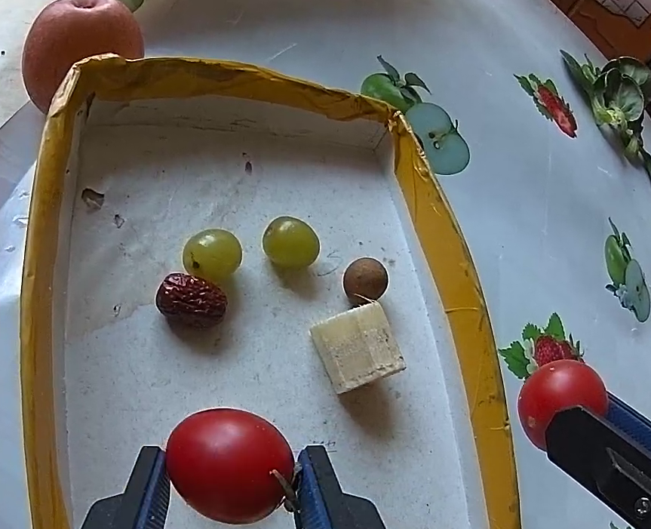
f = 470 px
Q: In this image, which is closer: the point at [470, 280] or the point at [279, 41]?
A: Between the point at [470, 280] and the point at [279, 41], the lens is nearest to the point at [470, 280].
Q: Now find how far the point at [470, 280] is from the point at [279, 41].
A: The straight-line distance between the point at [279, 41] and the point at [470, 280] is 20.9 cm.
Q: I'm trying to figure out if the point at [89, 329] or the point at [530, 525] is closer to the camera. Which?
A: Of the point at [89, 329] and the point at [530, 525], the shallower in depth is the point at [89, 329].
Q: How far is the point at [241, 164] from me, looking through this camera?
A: From where the picture was taken, the point at [241, 164] is about 24.6 cm away.
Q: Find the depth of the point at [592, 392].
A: In camera coordinates, the point at [592, 392] has a depth of 12.6 cm.
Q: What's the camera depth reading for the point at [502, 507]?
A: The camera is separated from the point at [502, 507] by 18.3 cm.
